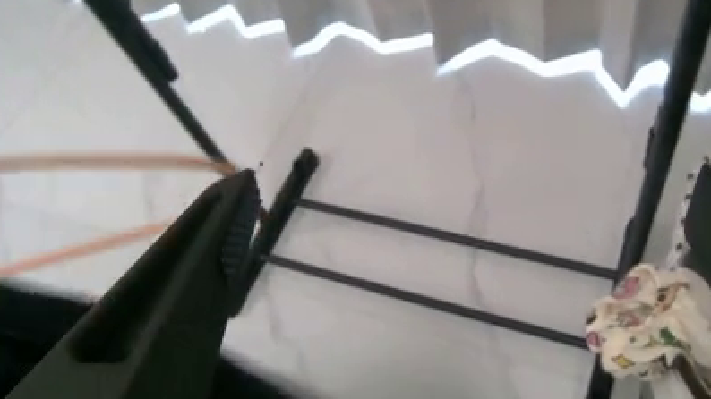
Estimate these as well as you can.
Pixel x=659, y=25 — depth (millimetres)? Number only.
1072
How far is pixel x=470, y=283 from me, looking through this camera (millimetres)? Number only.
1071
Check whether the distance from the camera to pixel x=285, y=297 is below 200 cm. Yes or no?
Yes.
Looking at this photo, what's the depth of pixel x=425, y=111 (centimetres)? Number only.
131.3
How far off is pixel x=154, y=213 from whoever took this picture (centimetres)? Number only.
137.4
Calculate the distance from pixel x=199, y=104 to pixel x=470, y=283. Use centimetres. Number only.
84.1
